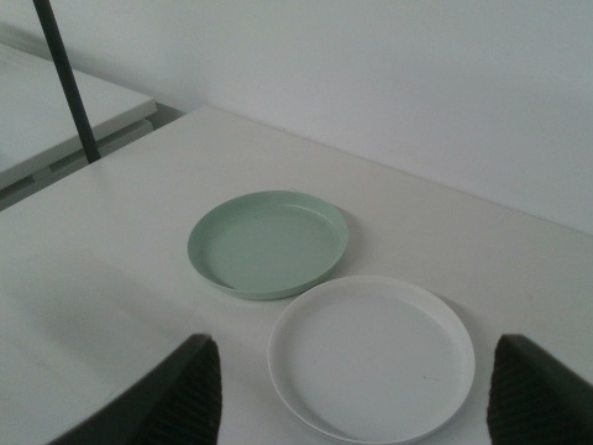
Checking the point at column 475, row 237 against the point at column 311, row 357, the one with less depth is the point at column 311, row 357.
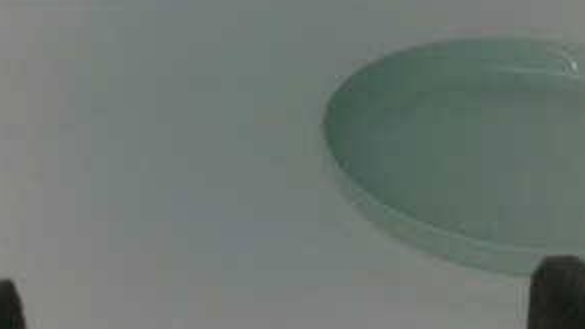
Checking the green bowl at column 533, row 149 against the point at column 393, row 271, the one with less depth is the point at column 393, row 271.
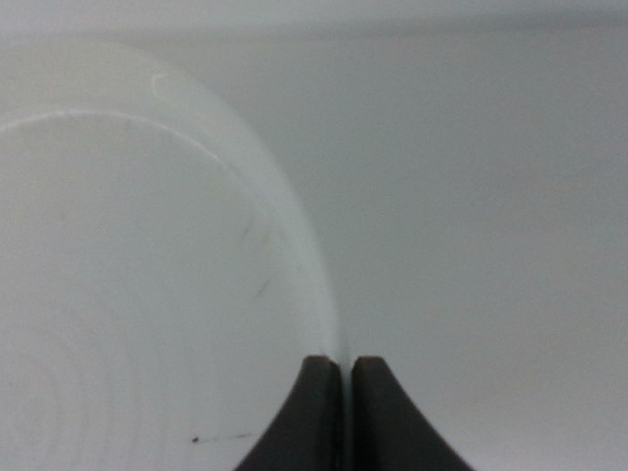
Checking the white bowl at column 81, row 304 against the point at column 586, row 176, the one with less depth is the white bowl at column 81, row 304.
